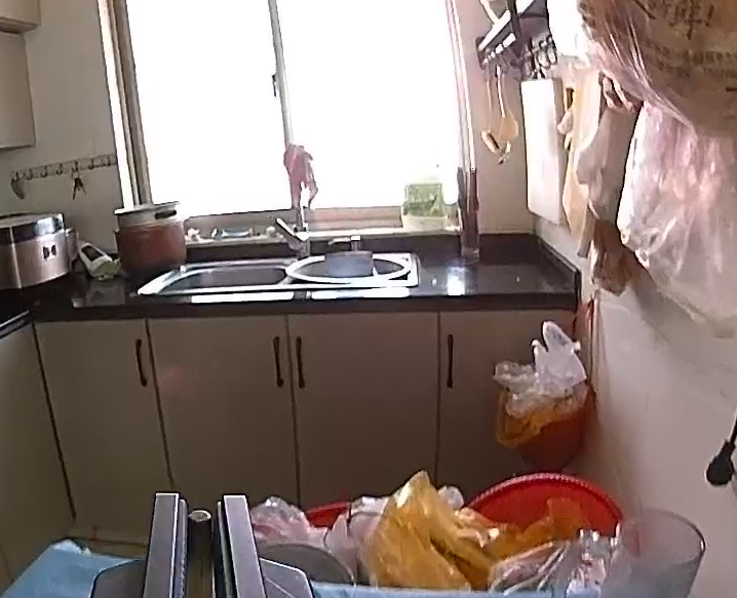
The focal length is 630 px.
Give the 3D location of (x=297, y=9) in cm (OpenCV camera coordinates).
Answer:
(-18.7, -96.9, 195.3)

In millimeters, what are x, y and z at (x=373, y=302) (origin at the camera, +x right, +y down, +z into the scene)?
(11, 7, 1495)

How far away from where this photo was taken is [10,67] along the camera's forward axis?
182.3 centimetres

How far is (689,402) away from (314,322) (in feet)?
3.05

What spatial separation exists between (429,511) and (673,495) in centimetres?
38.1

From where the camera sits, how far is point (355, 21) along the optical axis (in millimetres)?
1950

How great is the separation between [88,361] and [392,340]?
82.3 centimetres

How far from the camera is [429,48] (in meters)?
1.95

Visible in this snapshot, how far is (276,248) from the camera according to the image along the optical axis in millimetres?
2009

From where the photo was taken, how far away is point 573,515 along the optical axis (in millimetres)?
943

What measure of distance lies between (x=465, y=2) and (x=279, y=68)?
655 millimetres

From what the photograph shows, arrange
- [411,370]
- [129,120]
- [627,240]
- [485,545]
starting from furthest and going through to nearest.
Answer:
[129,120]
[411,370]
[485,545]
[627,240]

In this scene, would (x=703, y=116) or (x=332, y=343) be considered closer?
(x=703, y=116)

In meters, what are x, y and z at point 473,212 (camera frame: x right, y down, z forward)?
(0.326, -0.259, 1.889)

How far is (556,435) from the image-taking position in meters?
1.30

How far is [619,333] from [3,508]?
5.015 feet

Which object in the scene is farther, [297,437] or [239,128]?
[239,128]

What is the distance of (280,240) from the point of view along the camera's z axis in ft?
6.64

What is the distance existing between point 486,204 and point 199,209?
99.0 cm

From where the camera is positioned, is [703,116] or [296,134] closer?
[703,116]

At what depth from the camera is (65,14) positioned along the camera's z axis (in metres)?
1.87

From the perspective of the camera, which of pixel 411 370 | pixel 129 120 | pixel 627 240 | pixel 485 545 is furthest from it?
pixel 129 120

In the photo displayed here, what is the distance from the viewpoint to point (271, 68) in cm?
201.4
